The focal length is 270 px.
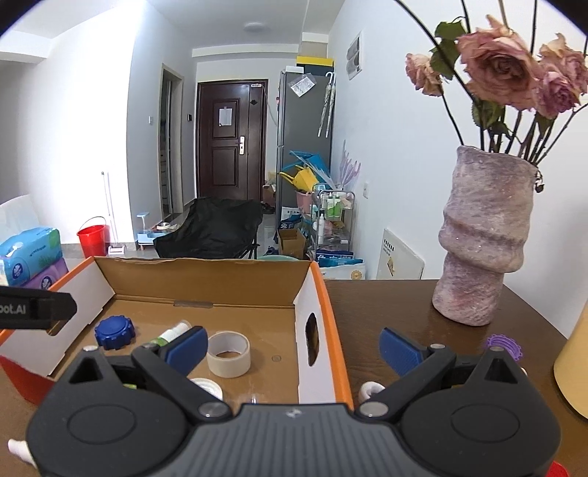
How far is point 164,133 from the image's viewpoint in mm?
3086

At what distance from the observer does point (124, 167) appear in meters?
2.11

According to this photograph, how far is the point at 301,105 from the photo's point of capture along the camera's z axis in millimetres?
2472

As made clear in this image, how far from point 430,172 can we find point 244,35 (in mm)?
3785

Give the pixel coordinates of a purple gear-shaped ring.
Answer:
[504, 344]

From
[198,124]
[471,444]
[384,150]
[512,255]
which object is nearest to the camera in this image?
[471,444]

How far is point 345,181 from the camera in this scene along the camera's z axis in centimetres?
210.0

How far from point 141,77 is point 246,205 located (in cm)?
212.0

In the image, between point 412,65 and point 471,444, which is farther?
point 412,65

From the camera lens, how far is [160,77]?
241.3 centimetres

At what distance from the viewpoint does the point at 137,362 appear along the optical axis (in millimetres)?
71

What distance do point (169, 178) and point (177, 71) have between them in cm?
160.4

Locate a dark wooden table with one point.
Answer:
(386, 305)

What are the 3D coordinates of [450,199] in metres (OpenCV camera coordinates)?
(0.218, -0.092, 0.334)

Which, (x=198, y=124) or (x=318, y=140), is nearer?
(x=318, y=140)

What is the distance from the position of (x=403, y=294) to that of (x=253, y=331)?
25.0 cm

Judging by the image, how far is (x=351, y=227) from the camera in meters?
1.89

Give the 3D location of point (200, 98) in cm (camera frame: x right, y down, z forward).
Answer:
(-159.6, -278.0, 376.0)

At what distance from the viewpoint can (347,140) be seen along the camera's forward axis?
205.8 centimetres
